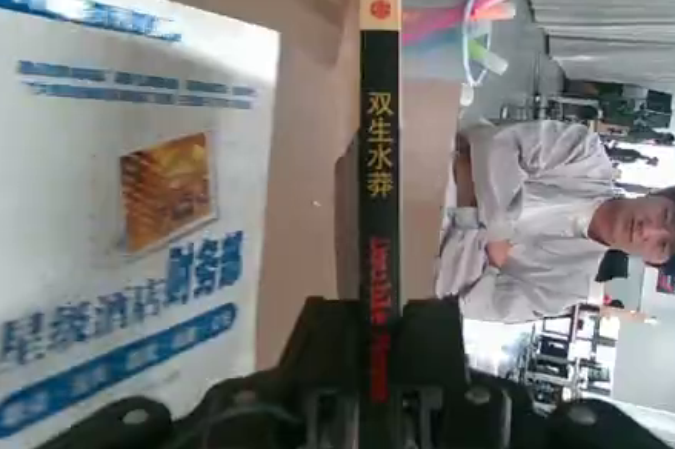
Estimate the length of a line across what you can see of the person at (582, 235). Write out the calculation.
Real size: about 40.5 cm
Edge pixels: (582, 125), (582, 300)
Size in pixels = 300 - 125 = 175 px
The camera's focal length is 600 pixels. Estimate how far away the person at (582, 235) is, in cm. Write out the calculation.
Distance = focal length * real size / size in pixels = 600 * 40.5 / 175 = 138.9 cm
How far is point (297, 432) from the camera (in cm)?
10.4
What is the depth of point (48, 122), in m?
0.21
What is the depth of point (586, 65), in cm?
636.9
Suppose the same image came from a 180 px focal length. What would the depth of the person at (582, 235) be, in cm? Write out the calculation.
Distance = focal length * real size / size in pixels = 180 * 40.5 / 175 = 41.7 cm
